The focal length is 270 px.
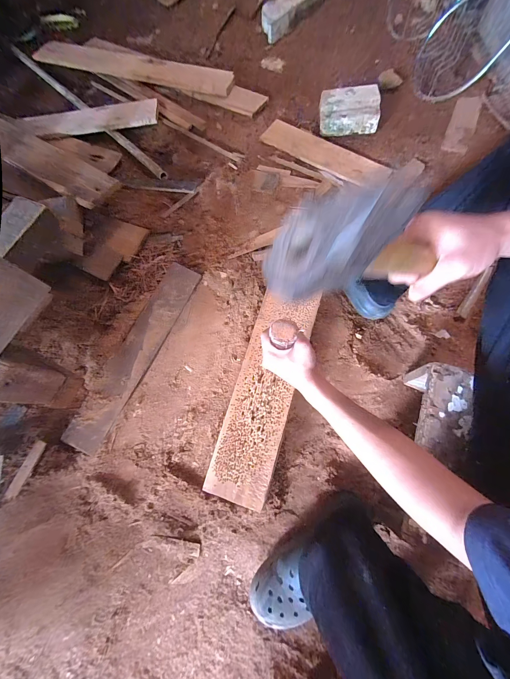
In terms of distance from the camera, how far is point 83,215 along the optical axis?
0.719 metres

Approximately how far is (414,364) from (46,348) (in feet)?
2.886

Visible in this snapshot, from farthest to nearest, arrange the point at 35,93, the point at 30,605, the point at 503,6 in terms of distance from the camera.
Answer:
1. the point at 35,93
2. the point at 503,6
3. the point at 30,605

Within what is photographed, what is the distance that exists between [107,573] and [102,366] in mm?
420

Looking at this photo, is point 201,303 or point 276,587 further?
point 201,303

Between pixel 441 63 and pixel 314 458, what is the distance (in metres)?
1.280

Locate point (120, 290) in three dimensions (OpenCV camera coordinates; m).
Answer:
(-0.357, -0.129, 0.715)

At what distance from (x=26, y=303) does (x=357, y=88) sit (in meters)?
1.012

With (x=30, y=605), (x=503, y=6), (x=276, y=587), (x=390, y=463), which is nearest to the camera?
(x=390, y=463)

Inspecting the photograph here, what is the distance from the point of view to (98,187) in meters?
0.717

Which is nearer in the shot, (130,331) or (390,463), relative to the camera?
(390,463)

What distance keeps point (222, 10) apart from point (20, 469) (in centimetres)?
166.8

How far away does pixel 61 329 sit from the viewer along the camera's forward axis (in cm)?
67.1

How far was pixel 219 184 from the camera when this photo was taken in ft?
2.714

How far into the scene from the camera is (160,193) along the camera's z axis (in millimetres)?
813

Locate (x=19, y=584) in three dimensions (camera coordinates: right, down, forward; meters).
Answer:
(-0.463, 0.482, 0.541)

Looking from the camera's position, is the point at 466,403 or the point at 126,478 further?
the point at 126,478

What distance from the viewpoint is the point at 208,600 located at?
1.716 ft

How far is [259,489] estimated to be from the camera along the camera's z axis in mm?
505

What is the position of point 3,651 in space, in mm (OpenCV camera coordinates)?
(-469, 582, 515)

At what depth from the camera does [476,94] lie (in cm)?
84.8

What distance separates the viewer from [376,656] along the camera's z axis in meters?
0.310

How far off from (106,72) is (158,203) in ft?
2.132
